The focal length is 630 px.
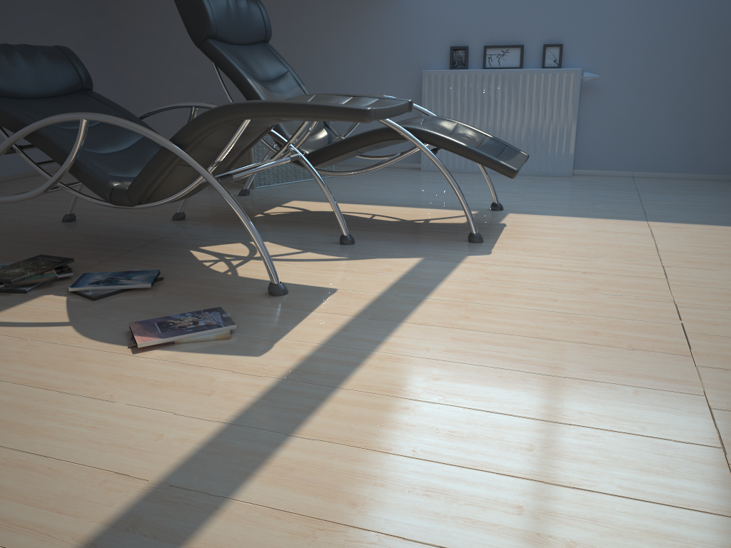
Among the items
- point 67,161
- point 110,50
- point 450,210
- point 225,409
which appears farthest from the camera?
point 110,50

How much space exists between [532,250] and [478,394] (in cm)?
145

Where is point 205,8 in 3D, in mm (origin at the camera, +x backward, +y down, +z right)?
(-3264, -1371, -823)

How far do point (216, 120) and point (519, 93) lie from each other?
3.13 m

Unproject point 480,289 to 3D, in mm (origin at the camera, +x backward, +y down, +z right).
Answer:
(-2457, 60, 445)

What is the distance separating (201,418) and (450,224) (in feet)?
7.17

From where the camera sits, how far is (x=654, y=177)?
480cm

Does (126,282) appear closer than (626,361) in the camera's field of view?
No

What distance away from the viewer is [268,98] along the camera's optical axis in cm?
344

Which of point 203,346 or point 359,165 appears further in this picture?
point 359,165

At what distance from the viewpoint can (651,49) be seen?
456 cm

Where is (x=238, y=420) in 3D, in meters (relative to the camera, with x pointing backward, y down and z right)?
(-1.56, 0.36, -0.31)

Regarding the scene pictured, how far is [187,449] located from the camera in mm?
1447

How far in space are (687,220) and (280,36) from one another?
3611 mm

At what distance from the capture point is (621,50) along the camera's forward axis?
4622mm

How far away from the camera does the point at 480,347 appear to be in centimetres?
195

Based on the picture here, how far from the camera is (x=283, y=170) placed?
471 cm

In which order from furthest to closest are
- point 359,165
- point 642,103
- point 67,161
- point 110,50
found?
point 110,50 → point 359,165 → point 642,103 → point 67,161

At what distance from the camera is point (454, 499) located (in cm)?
127

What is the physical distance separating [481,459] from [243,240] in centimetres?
210

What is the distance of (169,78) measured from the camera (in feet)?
19.4

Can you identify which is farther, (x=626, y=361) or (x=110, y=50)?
(x=110, y=50)

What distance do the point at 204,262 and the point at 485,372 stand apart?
1.53 meters
